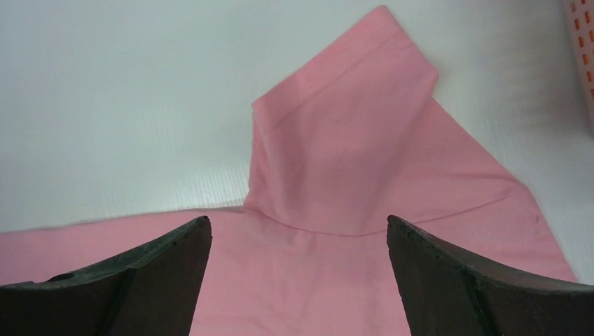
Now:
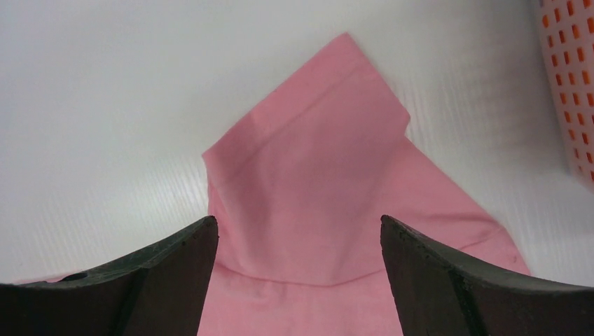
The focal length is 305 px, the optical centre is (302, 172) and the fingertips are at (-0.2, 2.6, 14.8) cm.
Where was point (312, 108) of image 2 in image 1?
[349, 71]
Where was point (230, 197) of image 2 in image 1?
[272, 145]
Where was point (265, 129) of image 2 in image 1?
[306, 89]
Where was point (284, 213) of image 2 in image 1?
[319, 165]
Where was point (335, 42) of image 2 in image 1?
[373, 13]
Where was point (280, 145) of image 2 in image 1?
[319, 103]
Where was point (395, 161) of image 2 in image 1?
[422, 120]
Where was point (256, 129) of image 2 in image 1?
[299, 88]
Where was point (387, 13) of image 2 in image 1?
out of view
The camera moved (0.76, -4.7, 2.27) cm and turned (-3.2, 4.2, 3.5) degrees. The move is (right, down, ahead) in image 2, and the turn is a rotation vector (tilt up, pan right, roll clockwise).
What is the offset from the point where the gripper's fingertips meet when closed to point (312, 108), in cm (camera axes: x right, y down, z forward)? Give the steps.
Same point in image 1: (349, 71)
Lens distortion: small
Without the rotation = (349, 71) rotated by (3.2, -4.2, -3.5) degrees = (320, 51)
Disparity in y = 51 - 108 = -57 px
Pixels from centre = 51 - 172 = -121 px
Depth = (focal length * move down - pixels from centre * move ahead) / disparity = (305 * (-4.7) - (-121) * 2.27) / (-57) = (-1433.5 - (-274.67)) / (-57) = -1158.83 / (-57) = 20.3 cm
Right of the camera = (x - centre x) * depth / focal length = (312 - 302) * 20.3 / 305 = 0.7 cm
Down from the camera = (y - centre y) * depth / focal length = (108 - 172) * 20.3 / 305 = -4.3 cm
From the fingertips = (right, down, depth) - fingertips = (0.7, -4.3, 20.3) - (-0.2, 2.6, 14.8) = (0.9, -6.9, 5.5) cm
Would the fingertips close on that exact spot? no
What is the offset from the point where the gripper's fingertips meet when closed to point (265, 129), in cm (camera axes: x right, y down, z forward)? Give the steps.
Same point in image 1: (306, 89)
Lens distortion: small
Without the rotation = (306, 89) rotated by (3.2, -4.2, -3.5) degrees = (278, 71)
Disparity in y = 71 - 129 = -58 px
Pixels from centre = 71 - 172 = -101 px
Depth = (focal length * move down - pixels from centre * move ahead) / disparity = (305 * (-4.7) - (-101) * 2.27) / (-58) = (-1433.5 - (-229.27)) / (-58) = -1204.23 / (-58) = 20.8 cm
Right of the camera = (x - centre x) * depth / focal length = (265 - 302) * 20.8 / 305 = -2.5 cm
Down from the camera = (y - centre y) * depth / focal length = (129 - 172) * 20.8 / 305 = -2.9 cm
From the fingertips = (right, down, depth) - fingertips = (-2.5, -2.9, 20.8) - (-0.2, 2.6, 14.8) = (-2.3, -5.5, 6.0) cm
Would the fingertips close on that exact spot? no
